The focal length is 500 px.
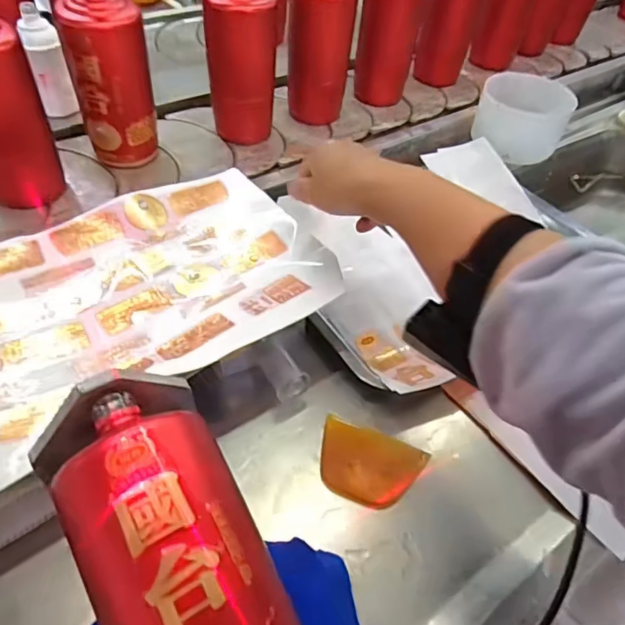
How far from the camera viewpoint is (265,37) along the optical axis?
58.4 cm

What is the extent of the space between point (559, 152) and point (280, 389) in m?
0.654

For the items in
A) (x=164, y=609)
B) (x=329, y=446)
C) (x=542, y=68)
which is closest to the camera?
(x=164, y=609)

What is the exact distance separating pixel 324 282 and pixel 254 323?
0.074m

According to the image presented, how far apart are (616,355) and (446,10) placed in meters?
0.720

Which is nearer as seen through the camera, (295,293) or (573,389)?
(573,389)

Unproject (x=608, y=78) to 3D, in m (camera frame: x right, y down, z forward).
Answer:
(0.573, -0.453, 0.956)

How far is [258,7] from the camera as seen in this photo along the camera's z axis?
55.8 centimetres

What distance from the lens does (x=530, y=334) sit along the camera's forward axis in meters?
0.259

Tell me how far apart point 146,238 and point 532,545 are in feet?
1.366

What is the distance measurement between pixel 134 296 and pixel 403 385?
244mm

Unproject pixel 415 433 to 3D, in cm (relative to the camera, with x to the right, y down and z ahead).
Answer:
(8.7, 10.2, 42.3)

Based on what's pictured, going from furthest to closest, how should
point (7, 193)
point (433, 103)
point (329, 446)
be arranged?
point (433, 103)
point (7, 193)
point (329, 446)

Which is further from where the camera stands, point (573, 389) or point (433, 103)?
point (433, 103)

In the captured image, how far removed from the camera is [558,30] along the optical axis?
0.957 m

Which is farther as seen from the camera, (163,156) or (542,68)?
(542,68)

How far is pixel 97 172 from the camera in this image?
598 millimetres

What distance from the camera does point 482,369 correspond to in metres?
0.292

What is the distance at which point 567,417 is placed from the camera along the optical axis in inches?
9.79

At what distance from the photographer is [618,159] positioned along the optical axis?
0.877m

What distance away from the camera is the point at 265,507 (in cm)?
37.6

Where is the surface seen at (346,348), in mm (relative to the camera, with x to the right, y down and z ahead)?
(31, 33, 456)

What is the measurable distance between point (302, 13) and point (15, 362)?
0.523 m
